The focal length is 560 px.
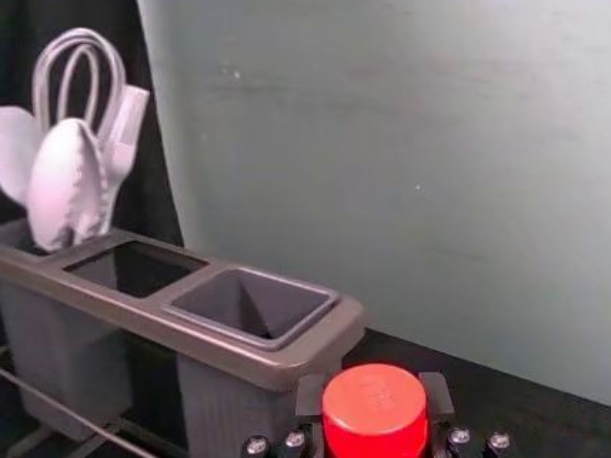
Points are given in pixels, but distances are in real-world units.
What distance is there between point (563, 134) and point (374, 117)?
25.2 centimetres

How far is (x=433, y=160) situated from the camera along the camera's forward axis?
74.9cm

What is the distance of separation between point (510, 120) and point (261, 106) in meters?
0.39

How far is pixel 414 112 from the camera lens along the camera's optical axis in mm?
740

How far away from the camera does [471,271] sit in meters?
0.78

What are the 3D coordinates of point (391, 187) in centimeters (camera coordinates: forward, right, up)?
(80.1, 12.4, 6.0)

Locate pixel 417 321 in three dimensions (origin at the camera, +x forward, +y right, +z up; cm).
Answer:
(85.6, 17.0, -14.0)

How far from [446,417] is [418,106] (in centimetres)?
63.6

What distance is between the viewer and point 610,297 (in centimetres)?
67.8

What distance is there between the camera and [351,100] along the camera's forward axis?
2.590ft

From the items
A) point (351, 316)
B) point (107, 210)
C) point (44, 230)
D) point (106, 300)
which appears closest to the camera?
point (351, 316)

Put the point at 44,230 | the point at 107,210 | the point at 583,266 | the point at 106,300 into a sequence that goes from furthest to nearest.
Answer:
the point at 583,266, the point at 107,210, the point at 44,230, the point at 106,300

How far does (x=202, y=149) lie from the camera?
3.274 feet

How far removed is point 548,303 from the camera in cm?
72.6

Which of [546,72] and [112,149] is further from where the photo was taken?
[546,72]

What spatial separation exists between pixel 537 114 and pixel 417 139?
16.2 centimetres

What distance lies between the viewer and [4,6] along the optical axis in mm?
825

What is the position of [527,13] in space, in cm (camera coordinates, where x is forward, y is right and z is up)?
(61.8, 25.6, 24.8)

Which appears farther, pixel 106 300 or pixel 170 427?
pixel 170 427

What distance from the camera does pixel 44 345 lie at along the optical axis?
329mm

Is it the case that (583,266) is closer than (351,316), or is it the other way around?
(351,316)

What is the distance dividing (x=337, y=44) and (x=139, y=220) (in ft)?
1.50

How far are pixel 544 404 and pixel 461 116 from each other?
0.40 metres
